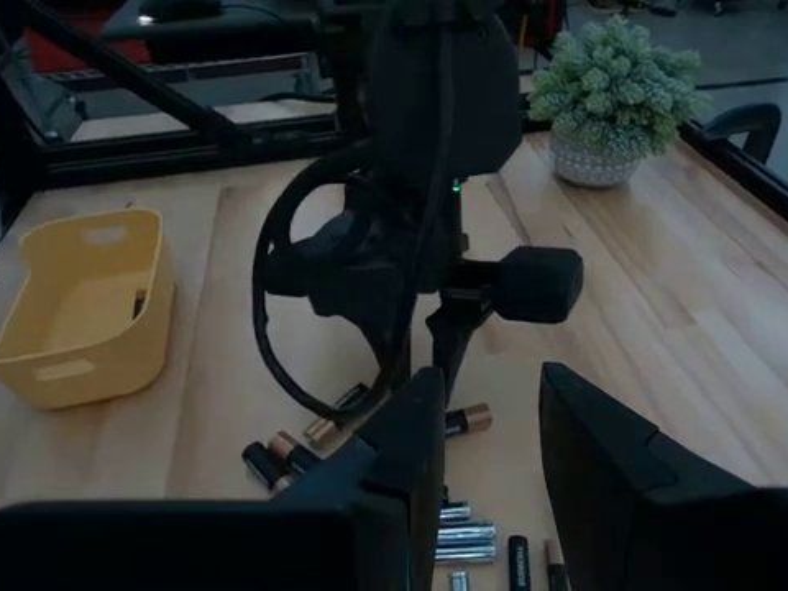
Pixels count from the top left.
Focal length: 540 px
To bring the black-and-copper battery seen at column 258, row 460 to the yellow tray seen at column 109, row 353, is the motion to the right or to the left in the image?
left
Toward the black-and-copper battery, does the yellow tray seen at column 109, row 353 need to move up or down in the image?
down
